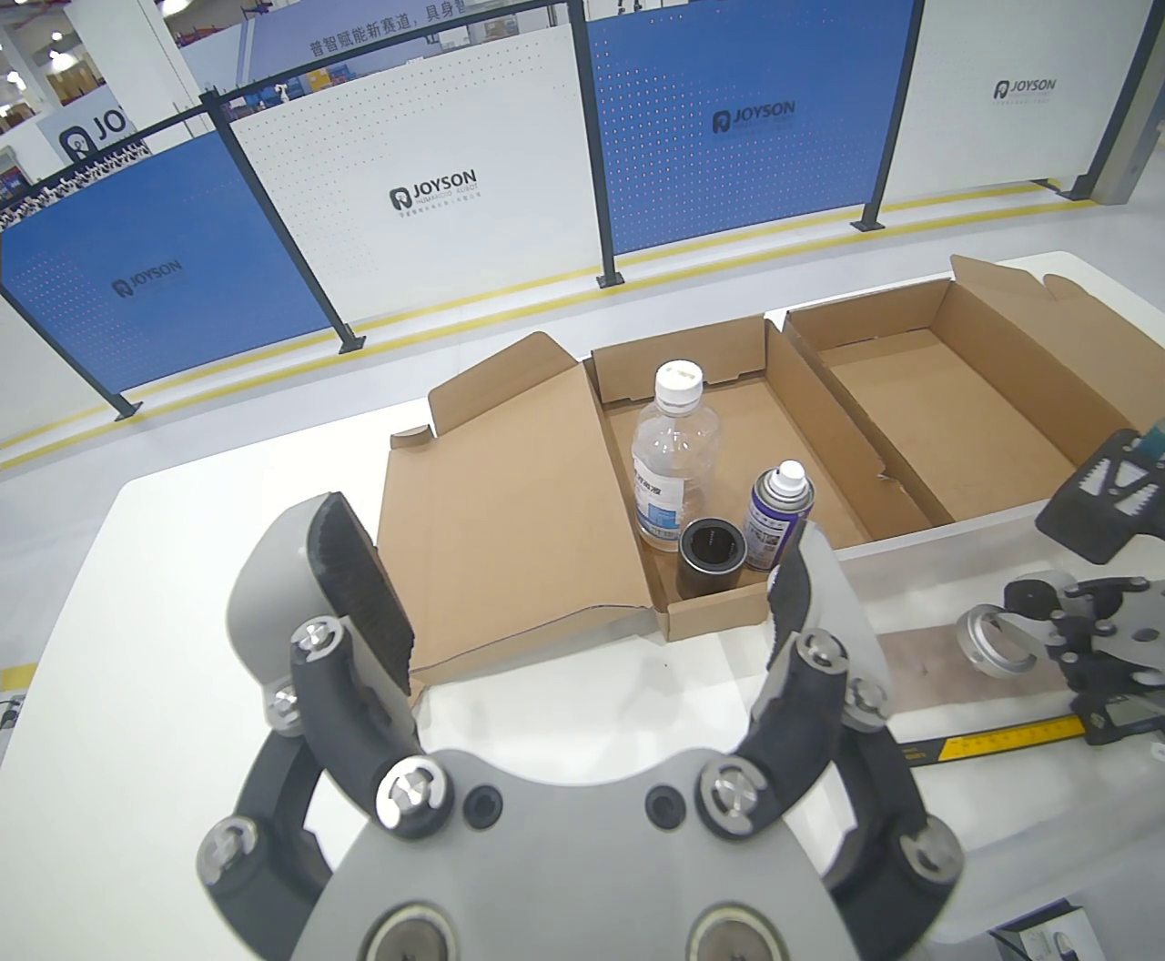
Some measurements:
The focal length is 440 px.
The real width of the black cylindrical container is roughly 47 mm.
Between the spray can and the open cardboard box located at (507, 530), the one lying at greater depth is the open cardboard box.
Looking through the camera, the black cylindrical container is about 343 mm away.
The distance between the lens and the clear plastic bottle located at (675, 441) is 299 mm.
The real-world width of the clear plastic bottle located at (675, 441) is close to 61 mm.
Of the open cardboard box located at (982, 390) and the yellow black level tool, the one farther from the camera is the open cardboard box.
